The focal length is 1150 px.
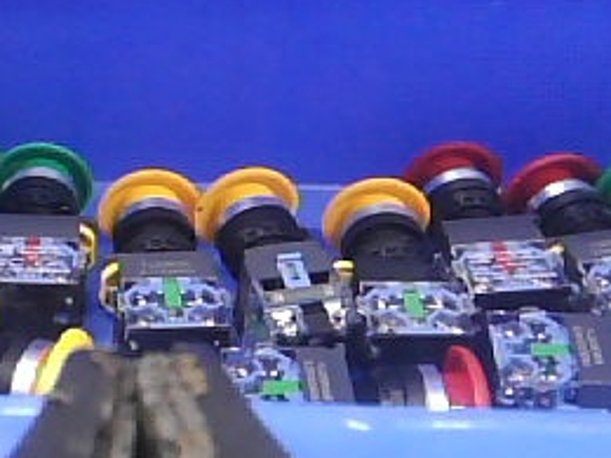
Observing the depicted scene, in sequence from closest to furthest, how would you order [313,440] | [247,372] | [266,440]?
[266,440], [313,440], [247,372]

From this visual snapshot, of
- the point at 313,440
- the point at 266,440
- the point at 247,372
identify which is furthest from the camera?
the point at 247,372

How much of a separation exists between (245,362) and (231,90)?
0.433 ft

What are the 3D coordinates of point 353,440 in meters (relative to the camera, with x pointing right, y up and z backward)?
(0.005, -0.025, -0.142)

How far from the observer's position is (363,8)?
1.405 feet

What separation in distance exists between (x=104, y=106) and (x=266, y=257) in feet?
0.34

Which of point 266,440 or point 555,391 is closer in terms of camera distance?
point 266,440

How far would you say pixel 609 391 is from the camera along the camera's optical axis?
36.0 centimetres

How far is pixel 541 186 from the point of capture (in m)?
0.44

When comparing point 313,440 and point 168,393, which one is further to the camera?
point 313,440

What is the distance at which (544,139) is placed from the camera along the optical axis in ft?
1.53

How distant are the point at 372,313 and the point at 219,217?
0.07 metres

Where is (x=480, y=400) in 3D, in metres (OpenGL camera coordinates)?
(0.049, -0.049, -0.347)

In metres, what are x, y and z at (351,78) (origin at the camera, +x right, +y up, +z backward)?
(0.017, 0.057, -0.444)

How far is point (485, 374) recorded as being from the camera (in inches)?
14.33

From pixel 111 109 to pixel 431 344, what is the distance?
156mm

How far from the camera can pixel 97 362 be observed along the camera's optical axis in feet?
0.35

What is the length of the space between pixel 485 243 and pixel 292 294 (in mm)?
78

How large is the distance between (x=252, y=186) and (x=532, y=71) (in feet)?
0.40

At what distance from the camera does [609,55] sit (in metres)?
0.45

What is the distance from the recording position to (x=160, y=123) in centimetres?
44.5

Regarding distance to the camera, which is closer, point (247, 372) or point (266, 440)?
point (266, 440)

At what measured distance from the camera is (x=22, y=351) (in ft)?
1.09
